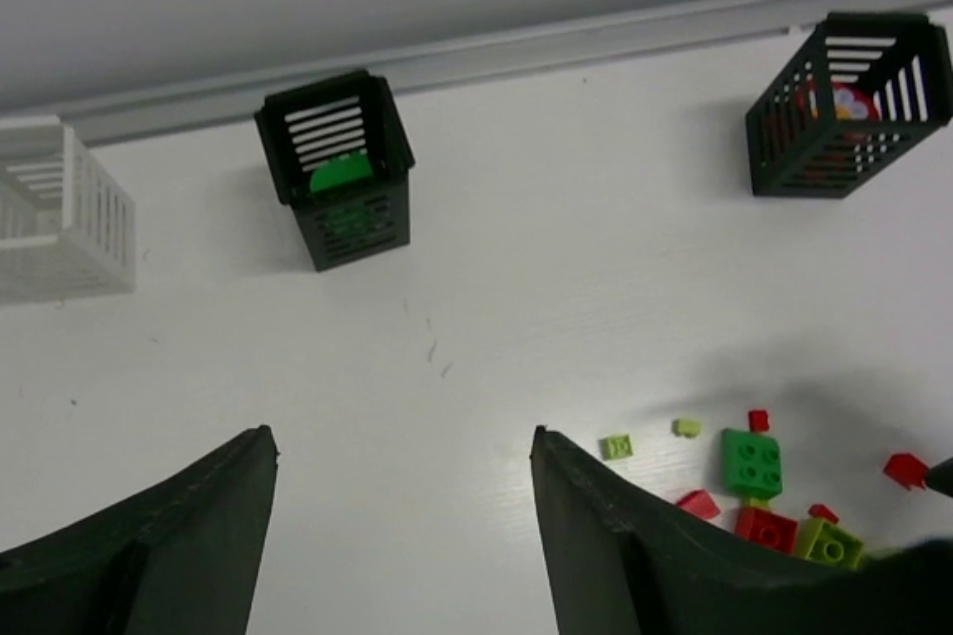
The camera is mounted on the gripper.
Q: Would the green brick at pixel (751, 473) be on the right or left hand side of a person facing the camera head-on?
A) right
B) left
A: B
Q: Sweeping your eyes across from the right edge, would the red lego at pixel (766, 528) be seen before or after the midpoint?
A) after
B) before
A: B
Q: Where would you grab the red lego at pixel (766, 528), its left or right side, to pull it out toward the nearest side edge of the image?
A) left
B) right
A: B
